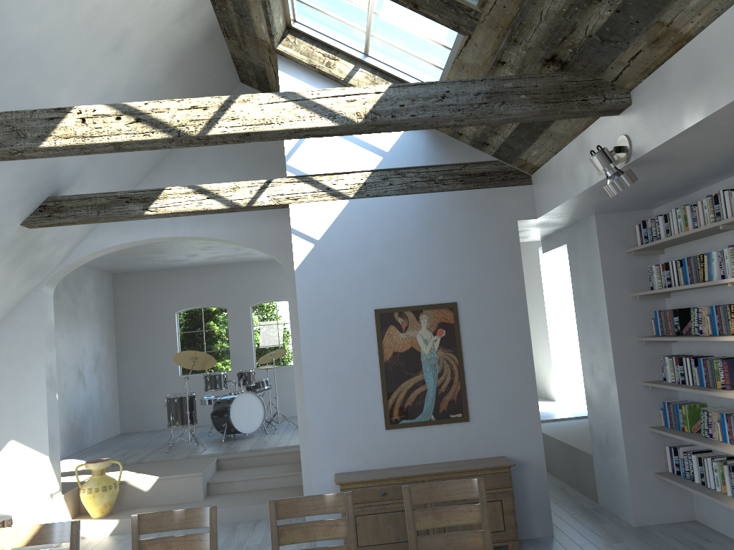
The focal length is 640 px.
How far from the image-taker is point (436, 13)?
13.1 ft

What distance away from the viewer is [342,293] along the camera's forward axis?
5.61m

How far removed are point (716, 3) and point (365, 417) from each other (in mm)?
3940

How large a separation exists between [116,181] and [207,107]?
3136mm

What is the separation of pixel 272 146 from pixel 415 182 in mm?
2026

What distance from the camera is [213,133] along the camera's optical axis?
3699 mm

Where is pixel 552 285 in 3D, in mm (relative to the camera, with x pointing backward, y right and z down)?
(-10604, 3091, 173)

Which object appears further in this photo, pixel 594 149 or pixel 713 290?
pixel 713 290

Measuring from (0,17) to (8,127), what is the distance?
66 centimetres

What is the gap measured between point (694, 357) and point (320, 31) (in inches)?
165

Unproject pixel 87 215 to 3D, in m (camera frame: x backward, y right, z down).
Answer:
(-5.59, -2.46, -0.52)

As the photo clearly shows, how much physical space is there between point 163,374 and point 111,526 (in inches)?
203

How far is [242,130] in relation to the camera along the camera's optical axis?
3708 millimetres

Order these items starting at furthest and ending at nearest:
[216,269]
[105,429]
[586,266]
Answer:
1. [216,269]
2. [105,429]
3. [586,266]

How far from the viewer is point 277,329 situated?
12024 mm

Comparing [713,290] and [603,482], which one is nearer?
[713,290]

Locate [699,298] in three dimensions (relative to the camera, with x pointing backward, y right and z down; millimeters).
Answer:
(-5204, 2720, 191)

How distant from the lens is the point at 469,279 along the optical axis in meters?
5.67

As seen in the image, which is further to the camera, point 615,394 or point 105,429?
point 105,429

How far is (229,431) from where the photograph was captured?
953 cm

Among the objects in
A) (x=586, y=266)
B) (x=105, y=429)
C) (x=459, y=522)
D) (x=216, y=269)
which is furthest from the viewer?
(x=216, y=269)

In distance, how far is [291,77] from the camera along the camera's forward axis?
5782mm

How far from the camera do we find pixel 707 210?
4.68 m
